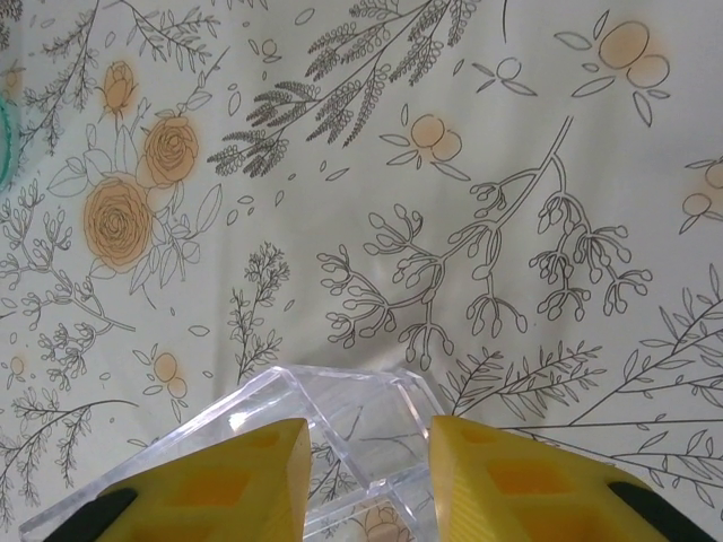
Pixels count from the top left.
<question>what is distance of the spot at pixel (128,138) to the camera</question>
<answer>183 mm.</answer>
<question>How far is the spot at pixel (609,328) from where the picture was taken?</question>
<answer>125 mm.</answer>
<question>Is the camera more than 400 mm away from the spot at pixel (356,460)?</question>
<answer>No.</answer>
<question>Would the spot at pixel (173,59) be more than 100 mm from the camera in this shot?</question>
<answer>Yes.</answer>
